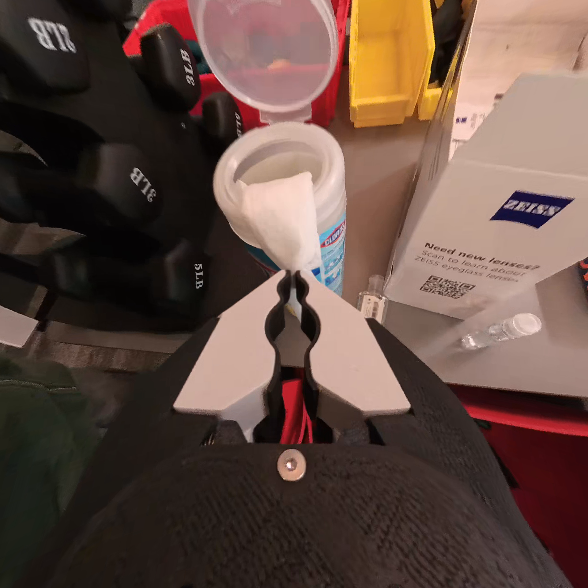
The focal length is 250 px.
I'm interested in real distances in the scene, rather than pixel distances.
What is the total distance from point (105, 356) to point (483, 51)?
63.20 inches

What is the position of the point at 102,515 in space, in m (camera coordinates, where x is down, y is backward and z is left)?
(0.040, -0.044, 0.034)

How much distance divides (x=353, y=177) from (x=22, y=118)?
37.0 centimetres

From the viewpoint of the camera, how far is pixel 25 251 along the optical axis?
1.60m

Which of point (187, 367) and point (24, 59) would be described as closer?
point (187, 367)

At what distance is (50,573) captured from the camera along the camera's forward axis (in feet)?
0.13

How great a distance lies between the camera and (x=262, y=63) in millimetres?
129

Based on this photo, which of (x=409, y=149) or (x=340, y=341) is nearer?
(x=340, y=341)

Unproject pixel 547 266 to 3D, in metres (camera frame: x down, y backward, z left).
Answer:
(-0.019, -0.169, -0.174)

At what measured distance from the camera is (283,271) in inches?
5.14

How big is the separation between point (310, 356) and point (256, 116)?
0.50 meters

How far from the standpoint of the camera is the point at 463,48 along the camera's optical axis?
179 millimetres

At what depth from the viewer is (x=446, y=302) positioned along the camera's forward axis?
269 mm

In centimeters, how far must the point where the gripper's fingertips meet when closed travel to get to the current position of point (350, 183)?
30.5

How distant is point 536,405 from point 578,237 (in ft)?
0.99

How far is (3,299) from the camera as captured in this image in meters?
1.49

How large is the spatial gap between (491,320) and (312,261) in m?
0.27

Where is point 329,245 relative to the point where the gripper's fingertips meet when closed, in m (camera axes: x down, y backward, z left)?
(-0.020, -0.016, -0.024)

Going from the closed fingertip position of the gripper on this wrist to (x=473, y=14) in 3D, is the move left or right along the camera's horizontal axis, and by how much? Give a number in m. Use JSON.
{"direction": "right", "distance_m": 0.127}

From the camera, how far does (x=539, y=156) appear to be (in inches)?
4.30

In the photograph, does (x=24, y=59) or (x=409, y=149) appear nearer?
(x=24, y=59)

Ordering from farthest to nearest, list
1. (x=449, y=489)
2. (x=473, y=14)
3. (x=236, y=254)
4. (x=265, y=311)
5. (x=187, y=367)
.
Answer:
1. (x=236, y=254)
2. (x=473, y=14)
3. (x=265, y=311)
4. (x=187, y=367)
5. (x=449, y=489)

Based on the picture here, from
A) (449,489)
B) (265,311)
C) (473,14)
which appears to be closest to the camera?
(449,489)

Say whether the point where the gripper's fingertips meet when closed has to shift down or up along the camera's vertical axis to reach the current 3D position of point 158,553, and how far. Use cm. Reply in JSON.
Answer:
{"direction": "down", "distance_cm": 5.5}

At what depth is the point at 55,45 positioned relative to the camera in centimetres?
14.7

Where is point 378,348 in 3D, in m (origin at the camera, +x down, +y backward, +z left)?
(0.018, -0.082, -0.028)

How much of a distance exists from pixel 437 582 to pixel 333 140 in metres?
0.18
